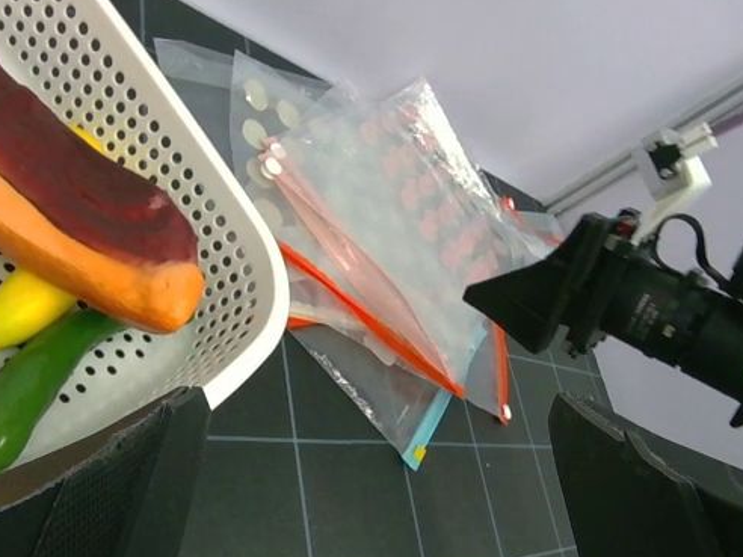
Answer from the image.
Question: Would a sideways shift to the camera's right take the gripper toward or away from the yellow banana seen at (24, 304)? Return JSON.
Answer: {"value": "away from"}

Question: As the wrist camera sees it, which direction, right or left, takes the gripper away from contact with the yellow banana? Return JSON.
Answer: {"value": "right"}

